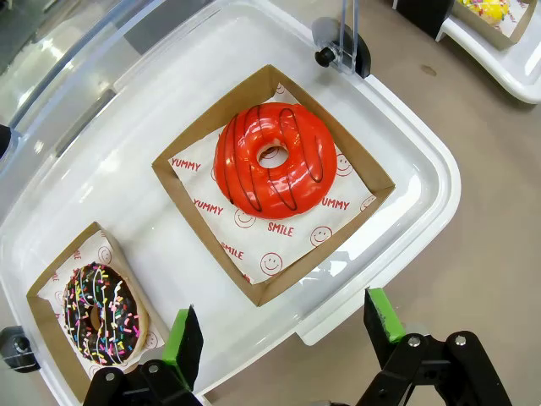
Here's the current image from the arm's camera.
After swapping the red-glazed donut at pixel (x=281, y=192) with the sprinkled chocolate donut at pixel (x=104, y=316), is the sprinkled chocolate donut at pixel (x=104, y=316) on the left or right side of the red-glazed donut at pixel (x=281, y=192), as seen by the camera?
right

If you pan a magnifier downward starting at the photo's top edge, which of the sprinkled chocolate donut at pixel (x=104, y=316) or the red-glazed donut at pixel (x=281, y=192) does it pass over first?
the red-glazed donut

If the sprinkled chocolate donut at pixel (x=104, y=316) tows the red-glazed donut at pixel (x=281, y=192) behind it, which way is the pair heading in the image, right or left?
left

